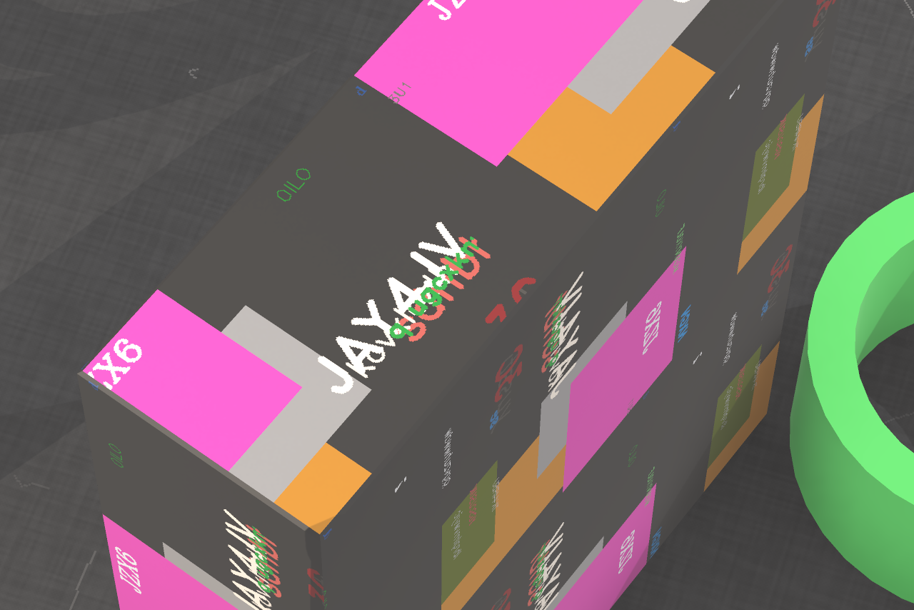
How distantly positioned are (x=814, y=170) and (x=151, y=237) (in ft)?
0.57

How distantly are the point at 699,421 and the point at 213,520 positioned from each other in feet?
0.65

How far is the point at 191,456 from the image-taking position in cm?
63.8

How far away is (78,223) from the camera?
90.9 centimetres

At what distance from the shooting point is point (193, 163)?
3.014ft

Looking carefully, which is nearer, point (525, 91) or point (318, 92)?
point (525, 91)

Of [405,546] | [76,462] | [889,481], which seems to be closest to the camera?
[405,546]

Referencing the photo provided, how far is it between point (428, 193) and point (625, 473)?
148 millimetres

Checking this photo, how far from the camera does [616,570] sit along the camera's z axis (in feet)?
2.75

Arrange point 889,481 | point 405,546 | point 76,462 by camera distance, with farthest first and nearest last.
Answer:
point 76,462 > point 889,481 > point 405,546

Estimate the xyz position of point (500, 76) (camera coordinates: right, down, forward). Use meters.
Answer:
(0.008, -0.044, 0.677)

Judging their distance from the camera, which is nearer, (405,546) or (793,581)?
(405,546)

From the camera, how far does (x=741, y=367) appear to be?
2.725ft

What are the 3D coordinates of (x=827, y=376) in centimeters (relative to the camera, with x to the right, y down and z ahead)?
(8.9, 1.7, 83.4)

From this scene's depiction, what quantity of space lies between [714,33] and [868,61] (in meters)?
0.26

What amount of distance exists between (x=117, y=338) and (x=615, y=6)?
0.396 ft

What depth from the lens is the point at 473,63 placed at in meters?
0.68

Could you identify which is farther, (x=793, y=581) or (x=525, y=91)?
(x=793, y=581)

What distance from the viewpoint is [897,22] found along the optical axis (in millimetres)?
943

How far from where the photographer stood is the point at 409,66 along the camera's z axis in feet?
2.22

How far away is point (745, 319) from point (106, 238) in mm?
188

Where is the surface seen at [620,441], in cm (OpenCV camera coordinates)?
(3.6, 3.0, 77.2)

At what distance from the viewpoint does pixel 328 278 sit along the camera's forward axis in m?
0.65
